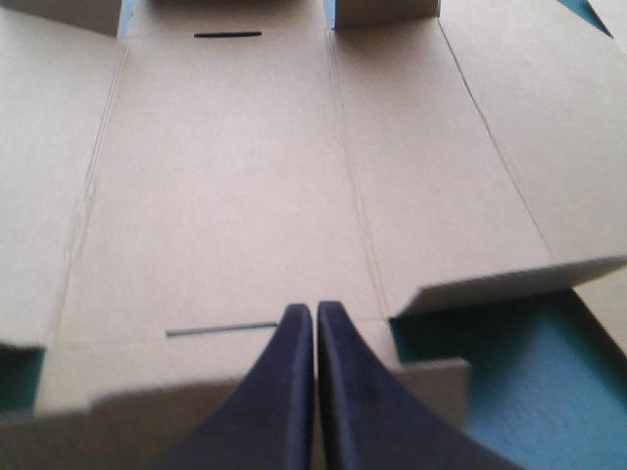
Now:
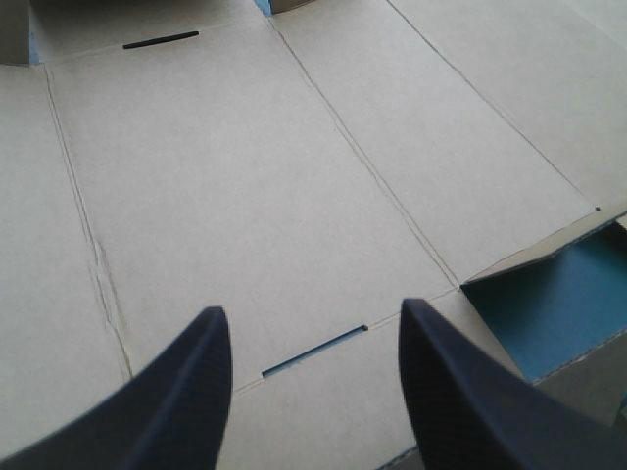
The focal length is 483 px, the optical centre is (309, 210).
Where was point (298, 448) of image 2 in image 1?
out of view
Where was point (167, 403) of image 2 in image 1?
on the gripper
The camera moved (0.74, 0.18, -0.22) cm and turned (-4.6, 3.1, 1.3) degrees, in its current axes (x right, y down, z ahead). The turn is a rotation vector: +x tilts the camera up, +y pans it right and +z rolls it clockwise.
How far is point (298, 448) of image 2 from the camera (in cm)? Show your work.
In image 1: out of view, so can't triangulate
Estimated depth ≈ 22.4 cm
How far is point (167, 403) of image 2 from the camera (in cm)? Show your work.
In image 1: it moves with the camera, so can't triangulate
Estimated depth ≈ 7.6 cm
